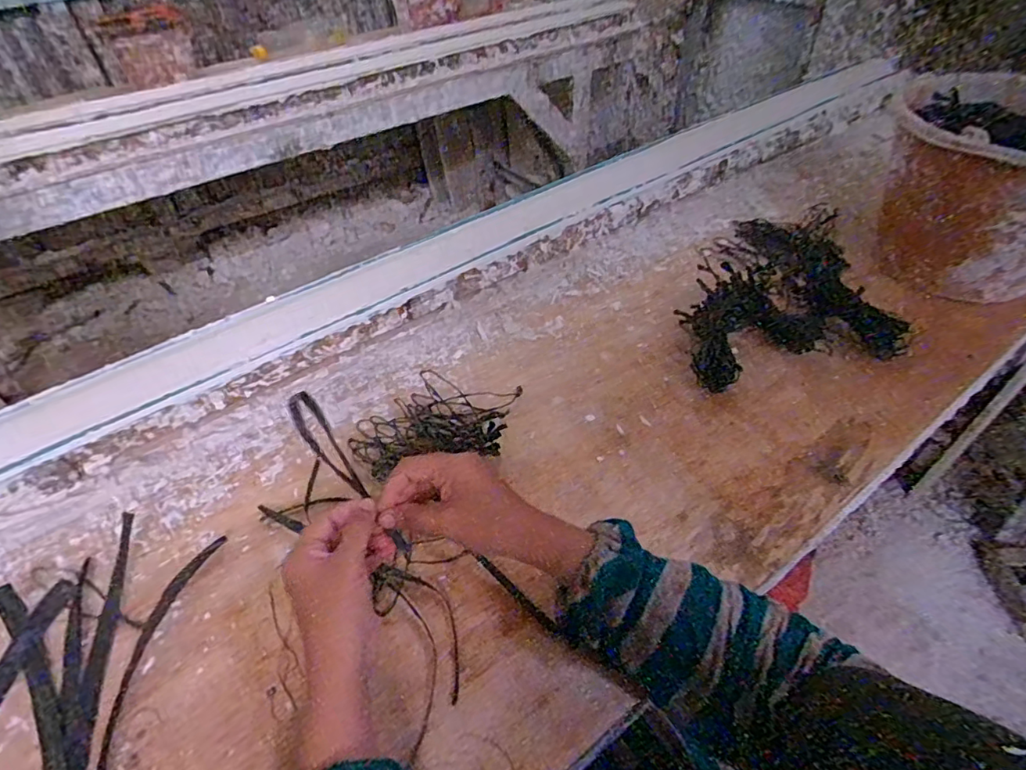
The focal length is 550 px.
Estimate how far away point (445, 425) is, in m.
0.57
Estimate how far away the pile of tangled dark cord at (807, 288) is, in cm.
70.9
